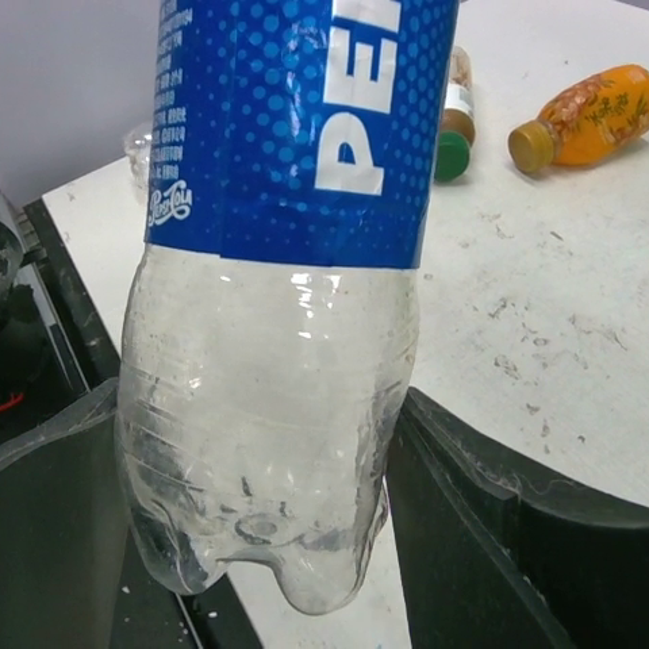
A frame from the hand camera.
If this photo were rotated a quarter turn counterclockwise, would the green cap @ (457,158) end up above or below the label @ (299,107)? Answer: above
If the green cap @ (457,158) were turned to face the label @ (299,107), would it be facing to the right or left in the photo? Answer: left
